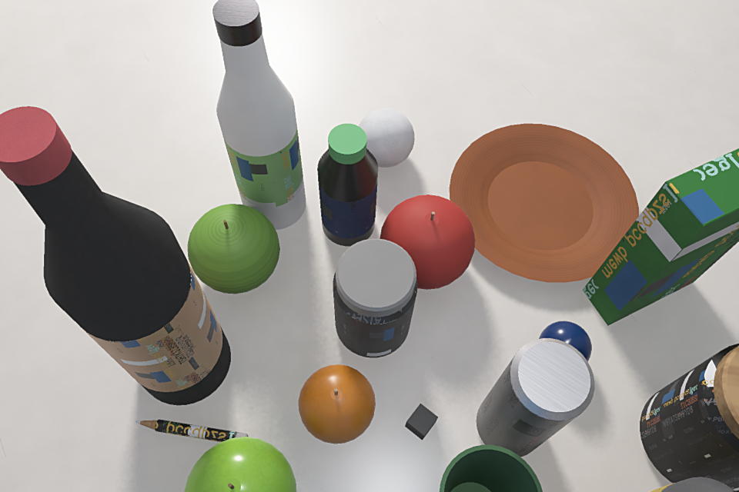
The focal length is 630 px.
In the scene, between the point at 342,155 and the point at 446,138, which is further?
the point at 446,138

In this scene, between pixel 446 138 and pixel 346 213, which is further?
pixel 446 138

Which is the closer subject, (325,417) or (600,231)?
(325,417)

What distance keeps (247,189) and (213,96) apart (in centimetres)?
18.1

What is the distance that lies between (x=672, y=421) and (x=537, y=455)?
0.343 ft

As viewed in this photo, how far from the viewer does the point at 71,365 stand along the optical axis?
52.6 cm

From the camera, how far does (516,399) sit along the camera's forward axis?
1.289ft

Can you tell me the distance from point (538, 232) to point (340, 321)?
219mm

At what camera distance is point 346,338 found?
514mm

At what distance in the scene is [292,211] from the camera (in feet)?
1.898

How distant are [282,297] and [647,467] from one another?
0.330m

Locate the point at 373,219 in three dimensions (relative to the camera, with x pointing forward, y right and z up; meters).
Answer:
(0.574, 0.004, 0.024)

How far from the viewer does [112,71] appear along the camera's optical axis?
0.684m

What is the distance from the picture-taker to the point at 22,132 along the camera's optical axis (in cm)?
26.7

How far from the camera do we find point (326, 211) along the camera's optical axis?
549 mm

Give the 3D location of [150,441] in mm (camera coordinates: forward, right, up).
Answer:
(498, -173, -155)

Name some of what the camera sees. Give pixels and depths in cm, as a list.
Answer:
- jar [374, 297]: 45.0 cm
- bottle [115, 267]: 33.3 cm

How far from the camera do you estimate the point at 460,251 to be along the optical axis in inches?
20.30
